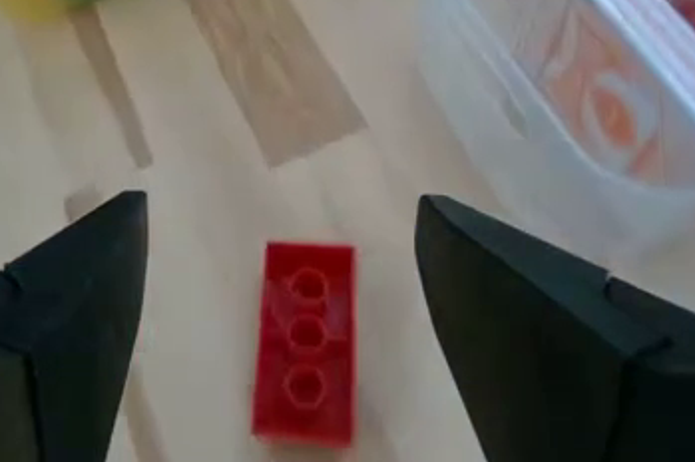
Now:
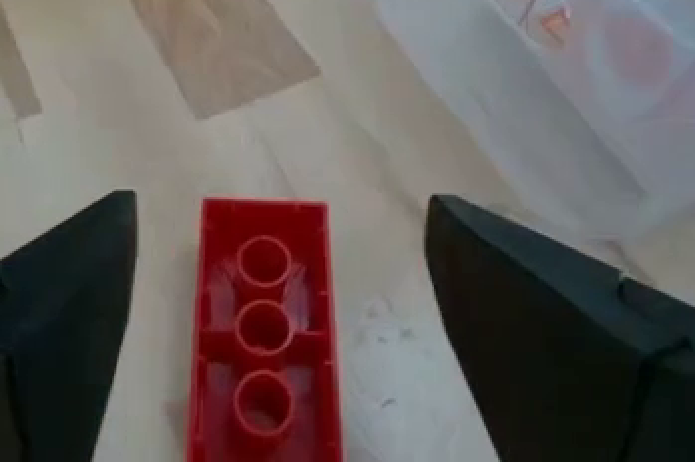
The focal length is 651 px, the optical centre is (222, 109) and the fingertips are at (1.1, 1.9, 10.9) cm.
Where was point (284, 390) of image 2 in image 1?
[319, 378]
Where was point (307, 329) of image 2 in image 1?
[338, 337]
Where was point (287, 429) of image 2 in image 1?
[321, 404]
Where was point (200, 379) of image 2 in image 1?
[262, 368]
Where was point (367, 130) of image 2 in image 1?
[404, 176]
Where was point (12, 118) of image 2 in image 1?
[133, 168]
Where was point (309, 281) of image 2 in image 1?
[341, 303]
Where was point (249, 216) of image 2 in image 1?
[300, 253]
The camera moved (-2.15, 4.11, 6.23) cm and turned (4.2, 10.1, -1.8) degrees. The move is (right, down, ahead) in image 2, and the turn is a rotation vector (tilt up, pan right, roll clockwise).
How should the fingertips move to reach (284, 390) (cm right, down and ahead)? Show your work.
Match in image 1: (319, 378)
Lens distortion: small
Without the rotation = (319, 378) rotated by (-4.2, -10.1, 1.8) degrees = (195, 434)
Disparity in x = 195 - 284 = -89 px
Pixels from centre = 195 - 222 = -27 px
Depth = (focal length · move right - pixels from centre · move ahead) / disparity = (651 · (-2.15) - (-27) · 6.23) / (-89) = (-1399.65 - (-168.21)) / (-89) = -1231.44 / (-89) = 13.8 cm
Right of the camera = (x - centre x) · depth / focal length = (284 - 222) · 13.8 / 651 = 1.3 cm
Down from the camera = (y - centre y) · depth / focal length = (390 - 109) · 13.8 / 651 = 6.0 cm
Offset = (right, down, depth) - fingertips = (1.3, 6.0, 13.8) - (1.1, 1.9, 10.9) = (0.2, 4.1, 2.9) cm
Between the fingers? no
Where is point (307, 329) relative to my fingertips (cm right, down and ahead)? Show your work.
Match in image 1: (338, 337)
Lens distortion: small
Without the rotation = (338, 337) rotated by (-4.2, -10.1, 1.8) degrees = (216, 390)
Disparity in x = 216 - 307 = -91 px
Pixels from centre = 216 - 222 = -6 px
Depth = (focal length · move right - pixels from centre · move ahead) / disparity = (651 · (-2.15) - (-6) · 6.23) / (-91) = (-1399.65 - (-37.38)) / (-91) = -1362.27 / (-91) = 15.0 cm
Right of the camera = (x - centre x) · depth / focal length = (307 - 222) · 15.0 / 651 = 2.0 cm
Down from the camera = (y - centre y) · depth / focal length = (329 - 109) · 15.0 / 651 = 5.1 cm
Offset = (right, down, depth) - fingertips = (2.0, 5.1, 15.0) - (1.1, 1.9, 10.9) = (0.9, 3.2, 4.1) cm
Between the fingers? no
